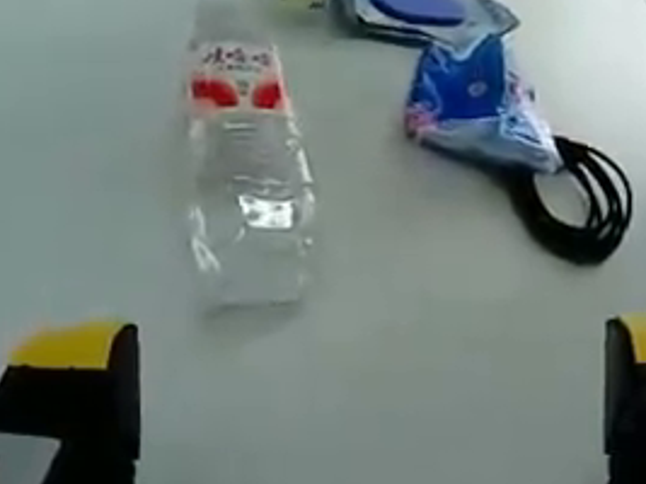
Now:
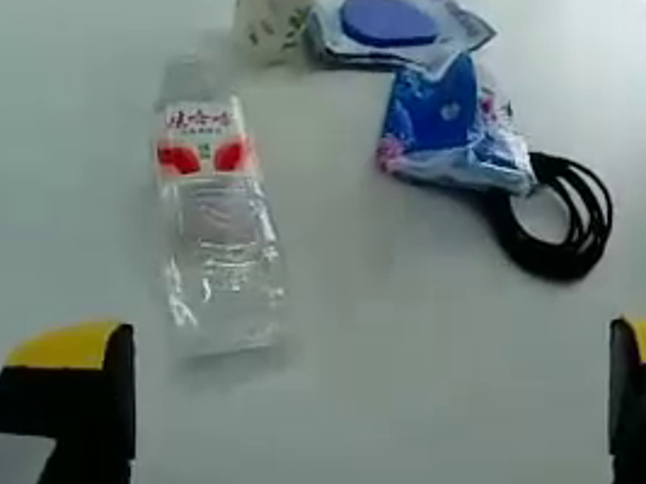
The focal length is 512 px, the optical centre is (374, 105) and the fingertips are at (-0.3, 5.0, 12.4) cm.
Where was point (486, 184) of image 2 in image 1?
[513, 159]
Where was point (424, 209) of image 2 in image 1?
[451, 180]
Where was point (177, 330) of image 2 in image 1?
[200, 275]
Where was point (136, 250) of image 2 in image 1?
[156, 192]
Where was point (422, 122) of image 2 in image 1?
[449, 96]
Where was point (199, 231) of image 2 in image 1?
[233, 165]
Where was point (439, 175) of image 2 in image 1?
[466, 146]
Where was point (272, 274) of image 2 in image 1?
[304, 221]
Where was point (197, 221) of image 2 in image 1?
[231, 156]
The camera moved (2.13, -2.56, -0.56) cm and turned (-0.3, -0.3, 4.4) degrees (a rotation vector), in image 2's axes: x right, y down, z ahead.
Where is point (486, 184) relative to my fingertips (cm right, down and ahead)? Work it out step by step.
Same point in image 1: (513, 159)
Lens distortion: small
Without the rotation = (513, 159) rotated by (0.3, 0.3, -4.4) degrees = (519, 145)
Shift in y = 145 - 184 = -39 px
Pixels from centre = 145 - 105 = 40 px
Depth = (focal length * move down - pixels from centre * move ahead) / shift = (512 * (-2.56) - 40 * (-0.56)) / (-39) = (-1310.72 - (-22.4)) / (-39) = -1288.32 / (-39) = 33.0 cm
Right of the camera ~ 7.5 cm
Down from the camera ~ 5.2 cm
Offset = (right, down, depth) - fingertips = (7.5, 5.2, 33.0) - (-0.3, 5.0, 12.4) = (7.8, 0.2, 20.6) cm
Is that point where the fingertips would close? no
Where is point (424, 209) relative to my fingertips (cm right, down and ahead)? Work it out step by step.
Same point in image 1: (451, 180)
Lens distortion: small
Without the rotation = (451, 180) rotated by (0.3, 0.3, -4.4) degrees = (459, 171)
Shift in y = 171 - 209 = -38 px
Pixels from centre = 171 - 105 = 66 px
Depth = (focal length * move down - pixels from centre * move ahead) / shift = (512 * (-2.56) - 66 * (-0.56)) / (-38) = (-1310.72 - (-36.96)) / (-38) = -1273.76 / (-38) = 33.5 cm
Right of the camera ~ 3.4 cm
Down from the camera ~ 6.9 cm
Offset = (right, down, depth) - fingertips = (3.4, 6.9, 33.5) - (-0.3, 5.0, 12.4) = (3.7, 1.9, 21.1) cm
Is that point where the fingertips would close? no
